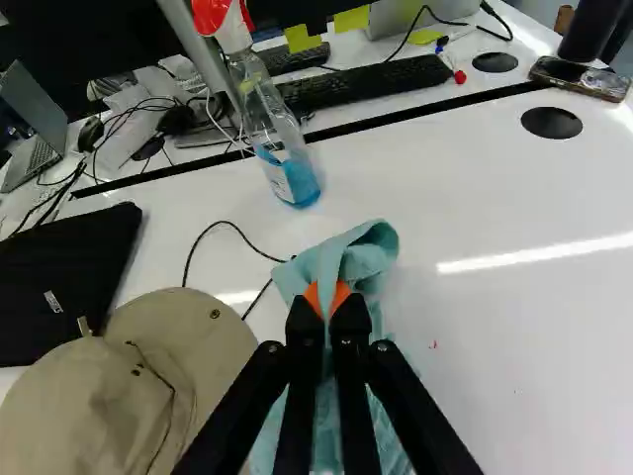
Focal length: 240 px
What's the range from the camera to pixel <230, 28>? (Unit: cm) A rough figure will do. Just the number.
22
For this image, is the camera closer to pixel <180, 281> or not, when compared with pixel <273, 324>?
No.
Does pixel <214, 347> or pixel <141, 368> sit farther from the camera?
pixel <214, 347>
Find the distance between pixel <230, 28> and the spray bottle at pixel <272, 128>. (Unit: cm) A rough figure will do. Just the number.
10
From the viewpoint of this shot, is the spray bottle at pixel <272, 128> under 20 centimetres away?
No.
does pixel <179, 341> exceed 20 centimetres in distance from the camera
Yes.
